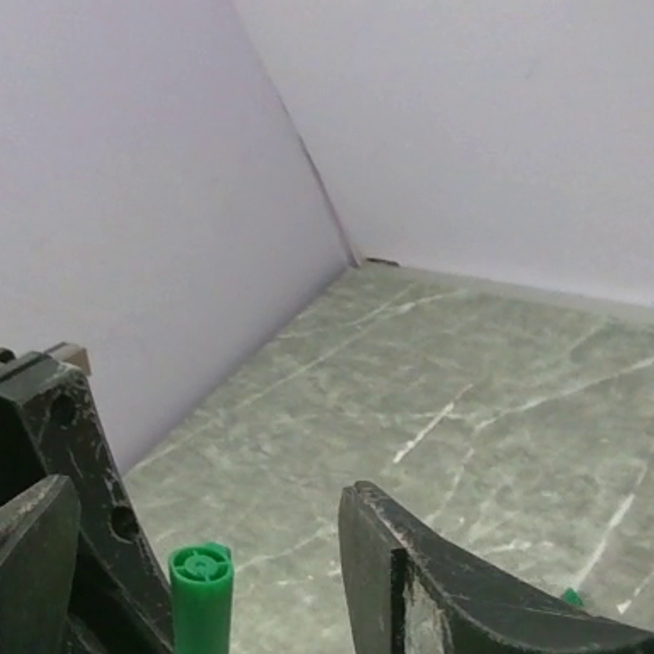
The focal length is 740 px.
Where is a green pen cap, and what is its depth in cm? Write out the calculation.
Position in the image: (201, 568)
Endpoints: (174, 626), (230, 622)
Size in the image = sqrt((230 - 174)**2 + (626 - 622)**2) = 56 px
True size ~ 1.1 cm
Distance from the camera = focal length * true size / size in the image = 740 * 1.1 / 56 = 14.5 cm
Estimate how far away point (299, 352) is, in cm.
83.9
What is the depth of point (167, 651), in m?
0.177
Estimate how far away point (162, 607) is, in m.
0.182
